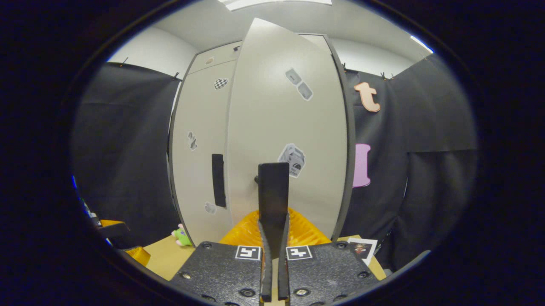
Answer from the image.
- Estimate depth: the spot at pixel 312,192.
[1] 54.7cm
[2] 27.5cm
- [2] 27.5cm
- What's the z-distance of the spot at pixel 191,194 from the camera?
[1] 35.5cm
[2] 56.7cm
[3] 90.7cm
[4] 145.1cm
- [1] 35.5cm
- closer one? the spot at pixel 291,139 / the spot at pixel 210,151
[1] the spot at pixel 210,151
[2] the spot at pixel 291,139
- [2] the spot at pixel 291,139
- distance camera the spot at pixel 225,69
[1] 21.6cm
[2] 9.5cm
[3] 32.7cm
[4] 14.3cm
- [3] 32.7cm
- The spot at pixel 210,151 to the spot at pixel 291,139, how far?
[1] 5.2cm
[2] 21.5cm
[3] 10.6cm
[4] 2.6cm
- [2] 21.5cm
- how far away is the spot at pixel 191,142 from the camera in this shot
[1] 21.8cm
[2] 34.3cm
[3] 54.1cm
- [2] 34.3cm
- How much distance separates the camera from the spot at pixel 214,172?
[1] 20.3cm
[2] 30.1cm
[3] 44.9cm
- [2] 30.1cm
- The spot at pixel 214,172 from the spot at pixel 225,69, distance?
[1] 35.6cm
[2] 17.2cm
- [1] 35.6cm
